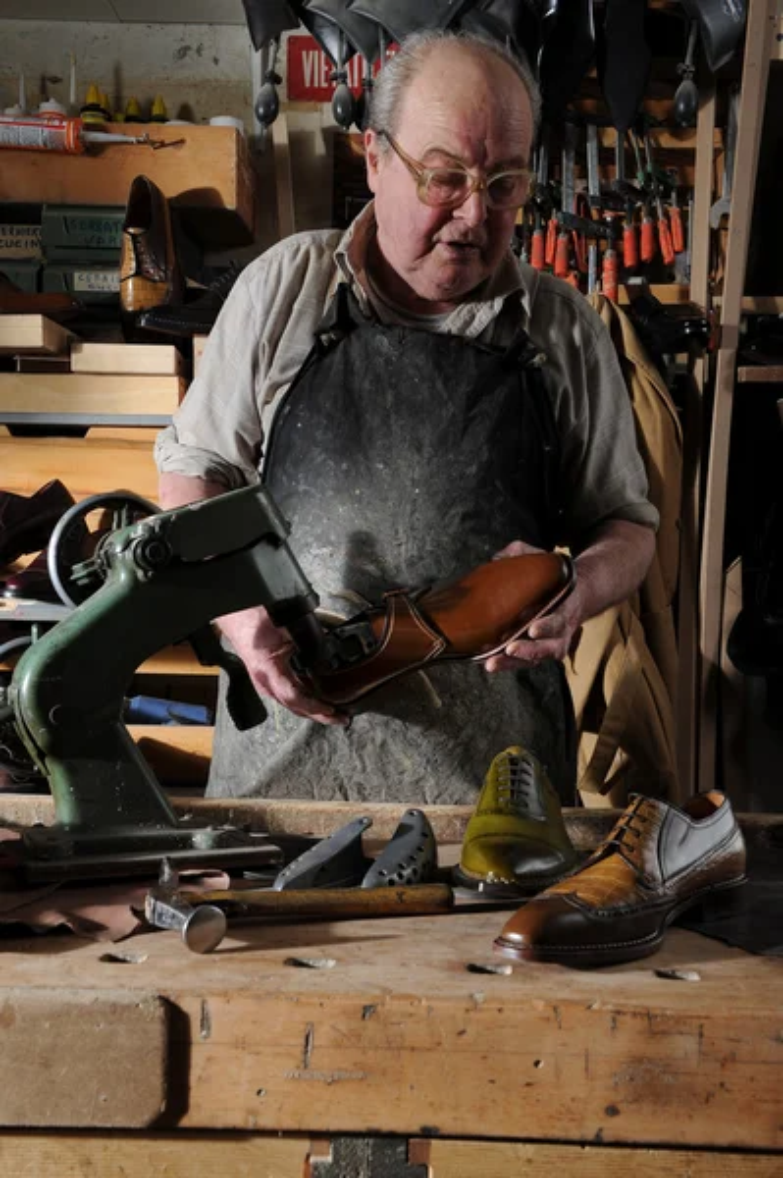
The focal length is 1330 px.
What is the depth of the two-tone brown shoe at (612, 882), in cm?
114.3
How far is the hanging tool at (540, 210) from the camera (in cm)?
363.1
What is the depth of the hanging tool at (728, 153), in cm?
360.9
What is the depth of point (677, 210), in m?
3.684
